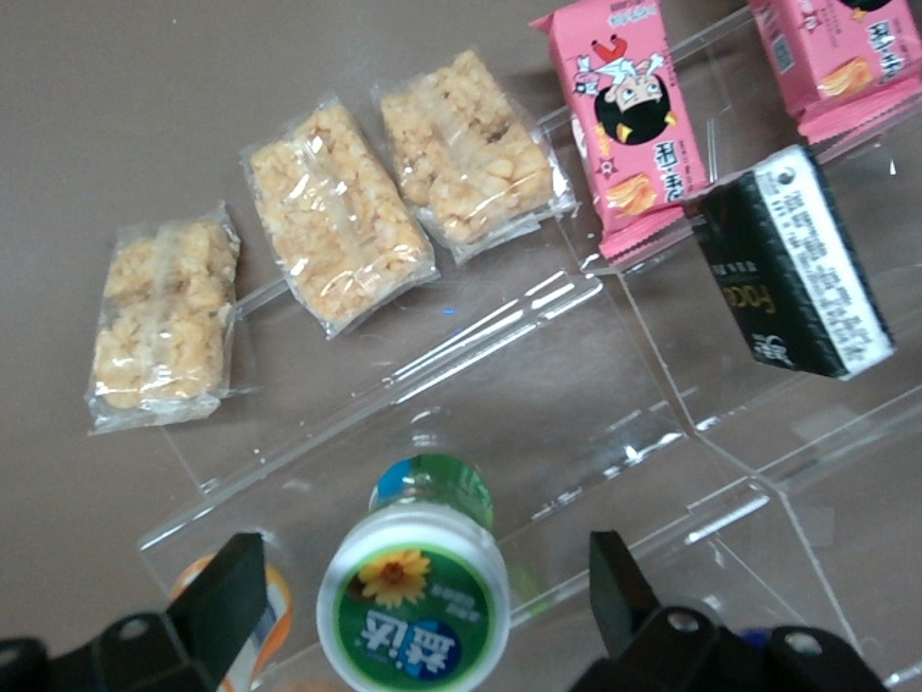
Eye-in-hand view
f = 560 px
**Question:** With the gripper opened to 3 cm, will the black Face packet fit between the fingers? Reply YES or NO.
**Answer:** NO

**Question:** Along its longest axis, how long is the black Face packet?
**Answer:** 7.3 cm

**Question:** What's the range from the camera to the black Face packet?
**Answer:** 17.5 cm

